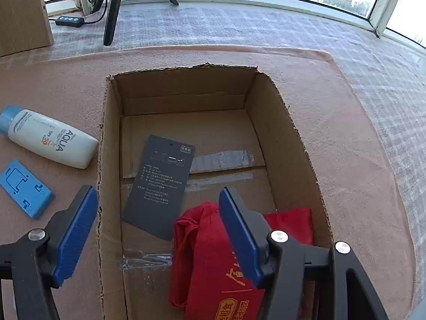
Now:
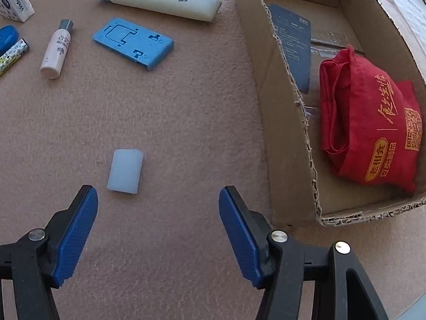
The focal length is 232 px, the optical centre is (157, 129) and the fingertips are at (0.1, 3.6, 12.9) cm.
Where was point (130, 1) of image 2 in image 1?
[23, 143]
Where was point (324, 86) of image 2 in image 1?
[176, 245]
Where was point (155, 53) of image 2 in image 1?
[37, 206]
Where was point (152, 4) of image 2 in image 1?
[38, 150]
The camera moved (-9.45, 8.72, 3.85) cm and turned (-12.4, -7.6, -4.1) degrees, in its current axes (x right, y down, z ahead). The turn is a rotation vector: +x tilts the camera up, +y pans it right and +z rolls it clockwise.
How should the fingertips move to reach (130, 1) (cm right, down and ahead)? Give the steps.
In image 1: (23, 143)
Lens distortion: too large to triangulate
Depth by eye ~ 21.4 cm
Right of the camera ~ -2.8 cm
Down from the camera ~ -13.3 cm
Offset = (right, down, depth) - fingertips = (-2.8, -13.3, 21.4) - (0.1, 3.6, 12.9) = (-2.9, -16.9, 8.5) cm
Between the fingers? no
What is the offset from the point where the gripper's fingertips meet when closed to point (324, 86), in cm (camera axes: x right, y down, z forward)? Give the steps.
In image 1: (176, 245)
Lens distortion: too large to triangulate
Depth by eye ~ 14.0 cm
Right of the camera ~ 12.7 cm
Down from the camera ~ -3.2 cm
Offset = (right, down, depth) - fingertips = (12.7, -3.2, 14.0) - (0.1, 3.6, 12.9) = (12.6, -6.8, 1.1) cm
Between the fingers? no
